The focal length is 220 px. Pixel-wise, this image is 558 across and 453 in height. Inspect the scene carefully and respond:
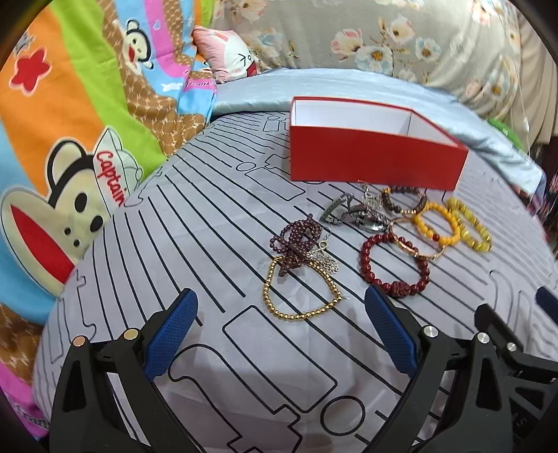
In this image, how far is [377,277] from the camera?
14.8 centimetres

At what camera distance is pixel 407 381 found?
0.087 metres

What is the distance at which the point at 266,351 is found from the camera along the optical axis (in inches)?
4.52

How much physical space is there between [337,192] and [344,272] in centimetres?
10.1

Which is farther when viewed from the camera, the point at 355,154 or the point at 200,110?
the point at 200,110

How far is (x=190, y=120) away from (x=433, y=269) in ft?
1.731

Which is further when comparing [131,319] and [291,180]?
[291,180]

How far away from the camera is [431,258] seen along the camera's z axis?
151 mm

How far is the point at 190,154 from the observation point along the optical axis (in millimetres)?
314

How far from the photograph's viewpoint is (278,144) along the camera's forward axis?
0.319 m

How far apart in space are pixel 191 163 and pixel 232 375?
28.1 cm

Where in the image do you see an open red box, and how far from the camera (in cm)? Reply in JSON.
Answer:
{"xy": [377, 164], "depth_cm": 21.3}

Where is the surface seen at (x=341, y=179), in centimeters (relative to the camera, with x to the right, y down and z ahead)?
(7.2, -5.4, 23.4)

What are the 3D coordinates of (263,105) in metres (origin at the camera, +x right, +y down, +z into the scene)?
(-0.038, -0.285, 0.450)

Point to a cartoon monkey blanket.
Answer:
(70, 122)

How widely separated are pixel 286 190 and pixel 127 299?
190 millimetres

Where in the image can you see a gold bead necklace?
(302,296)

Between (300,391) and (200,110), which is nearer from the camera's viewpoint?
(300,391)

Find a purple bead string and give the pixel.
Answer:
(296, 240)

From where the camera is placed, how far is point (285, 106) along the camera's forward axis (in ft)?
1.451

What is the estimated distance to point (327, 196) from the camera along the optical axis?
220 millimetres

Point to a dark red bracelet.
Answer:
[394,268]
